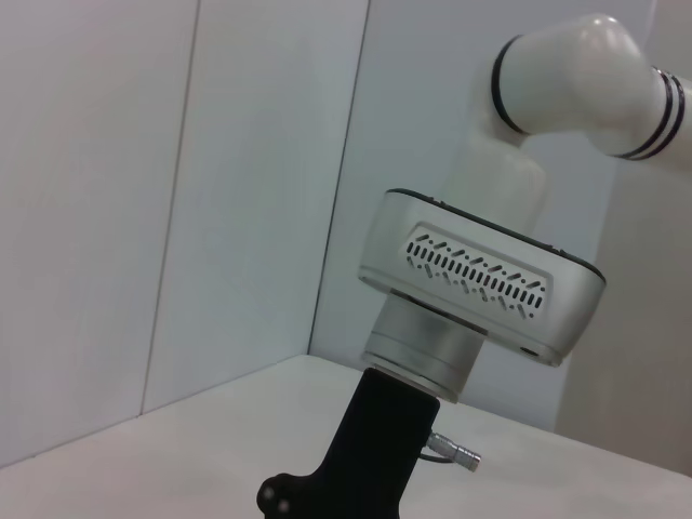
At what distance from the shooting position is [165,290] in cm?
69.5

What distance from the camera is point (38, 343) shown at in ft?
1.819

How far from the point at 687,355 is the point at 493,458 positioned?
114.2 cm

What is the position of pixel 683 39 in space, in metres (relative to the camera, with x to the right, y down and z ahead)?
(0.884, -0.574, 1.704)

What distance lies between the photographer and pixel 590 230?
907 mm

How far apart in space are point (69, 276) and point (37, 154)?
4.37 inches

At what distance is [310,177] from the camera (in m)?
0.949

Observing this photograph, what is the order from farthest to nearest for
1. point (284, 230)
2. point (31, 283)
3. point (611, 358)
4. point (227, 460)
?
point (611, 358)
point (284, 230)
point (227, 460)
point (31, 283)

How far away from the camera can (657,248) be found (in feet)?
5.552

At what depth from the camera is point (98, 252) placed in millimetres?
595

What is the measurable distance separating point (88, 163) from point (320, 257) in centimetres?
51.8

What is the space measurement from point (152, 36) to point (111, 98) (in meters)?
0.076

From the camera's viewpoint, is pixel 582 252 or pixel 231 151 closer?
pixel 231 151

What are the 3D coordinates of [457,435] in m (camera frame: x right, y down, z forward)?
(0.150, 0.218, 0.834)

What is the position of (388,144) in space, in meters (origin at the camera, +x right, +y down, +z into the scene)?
(0.075, -0.181, 1.001)

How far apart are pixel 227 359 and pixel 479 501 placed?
35.2 centimetres

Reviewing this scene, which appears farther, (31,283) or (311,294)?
(311,294)

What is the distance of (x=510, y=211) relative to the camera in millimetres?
406

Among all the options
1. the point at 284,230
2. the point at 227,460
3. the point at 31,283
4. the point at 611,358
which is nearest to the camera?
the point at 31,283

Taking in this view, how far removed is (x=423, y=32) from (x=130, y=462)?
708mm

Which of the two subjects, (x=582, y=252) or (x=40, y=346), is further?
(x=582, y=252)

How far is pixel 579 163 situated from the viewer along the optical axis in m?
0.901

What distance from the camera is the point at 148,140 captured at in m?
0.623
